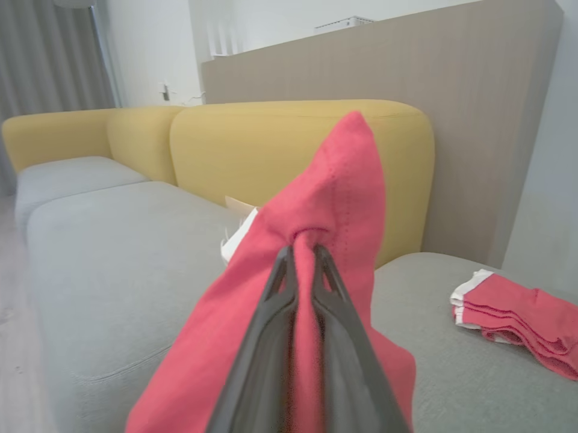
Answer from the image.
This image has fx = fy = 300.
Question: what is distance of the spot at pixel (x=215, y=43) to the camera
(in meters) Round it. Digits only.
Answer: 1.67

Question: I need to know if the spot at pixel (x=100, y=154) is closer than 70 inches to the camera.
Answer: Nope.

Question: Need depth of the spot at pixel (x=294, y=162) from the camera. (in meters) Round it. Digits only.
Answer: 0.78

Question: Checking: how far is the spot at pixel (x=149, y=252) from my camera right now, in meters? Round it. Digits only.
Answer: 0.69

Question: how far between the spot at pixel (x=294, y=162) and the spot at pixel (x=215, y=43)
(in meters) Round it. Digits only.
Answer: 1.28

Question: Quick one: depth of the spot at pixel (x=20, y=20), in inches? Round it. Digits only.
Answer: 99

